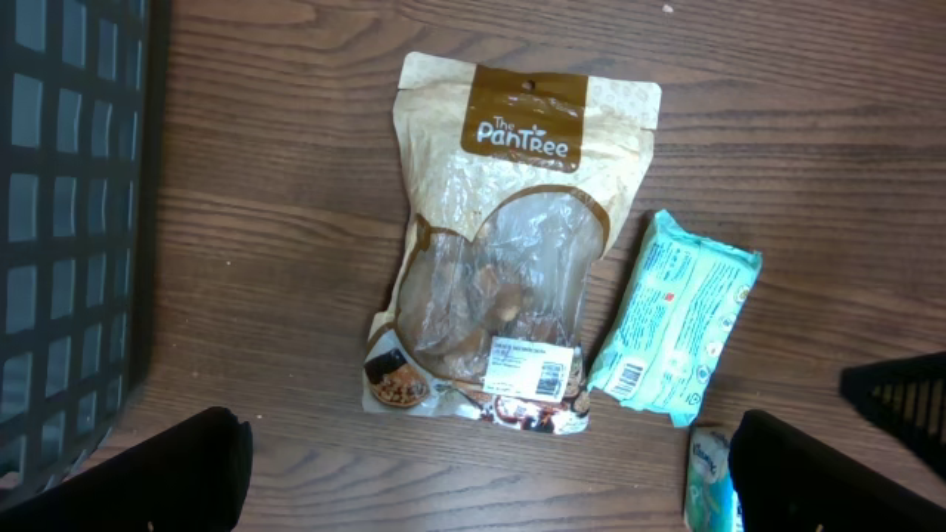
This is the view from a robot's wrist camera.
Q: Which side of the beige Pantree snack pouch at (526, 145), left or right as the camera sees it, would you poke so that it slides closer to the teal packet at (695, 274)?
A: Left.
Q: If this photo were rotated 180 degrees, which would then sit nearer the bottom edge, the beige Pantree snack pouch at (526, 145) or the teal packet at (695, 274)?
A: The beige Pantree snack pouch.
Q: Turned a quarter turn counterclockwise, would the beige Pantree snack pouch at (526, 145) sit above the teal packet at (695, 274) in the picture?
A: No.
